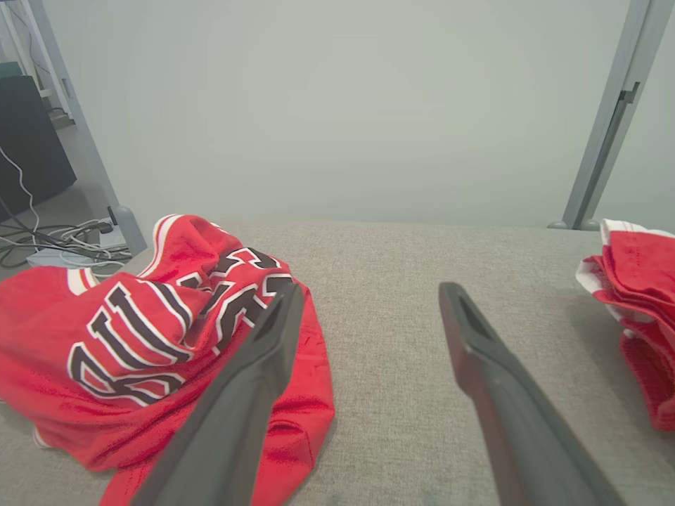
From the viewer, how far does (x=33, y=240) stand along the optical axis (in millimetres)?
1242

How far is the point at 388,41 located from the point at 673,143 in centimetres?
55.1

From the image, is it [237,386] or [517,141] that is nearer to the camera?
[237,386]

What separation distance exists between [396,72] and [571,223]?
1.530 feet

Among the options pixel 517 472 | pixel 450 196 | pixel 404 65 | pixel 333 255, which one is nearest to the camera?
pixel 517 472

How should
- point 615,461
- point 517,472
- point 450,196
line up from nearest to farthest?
point 517,472
point 615,461
point 450,196

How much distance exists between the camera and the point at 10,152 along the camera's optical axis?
1.444 m

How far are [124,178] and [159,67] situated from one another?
265mm

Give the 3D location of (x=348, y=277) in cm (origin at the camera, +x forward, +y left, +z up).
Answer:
(32.7, -1.1, -2.3)

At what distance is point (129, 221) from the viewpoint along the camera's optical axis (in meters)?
0.854

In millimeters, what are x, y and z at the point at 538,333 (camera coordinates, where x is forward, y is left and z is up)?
(241, -151, -61)

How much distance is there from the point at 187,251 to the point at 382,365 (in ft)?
0.478

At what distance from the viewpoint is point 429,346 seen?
0.241 meters

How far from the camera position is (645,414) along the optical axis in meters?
0.178

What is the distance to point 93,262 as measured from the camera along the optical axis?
110.2cm

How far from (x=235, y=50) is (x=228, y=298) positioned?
0.571 m

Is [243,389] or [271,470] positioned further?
[271,470]

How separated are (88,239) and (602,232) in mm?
1420

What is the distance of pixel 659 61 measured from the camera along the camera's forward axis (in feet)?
1.654

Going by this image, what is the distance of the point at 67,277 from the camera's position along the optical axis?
274 millimetres

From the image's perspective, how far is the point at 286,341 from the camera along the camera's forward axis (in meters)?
0.087

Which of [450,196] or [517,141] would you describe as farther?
[450,196]

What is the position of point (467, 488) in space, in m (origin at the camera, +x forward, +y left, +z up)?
(0.162, -0.066, -0.121)
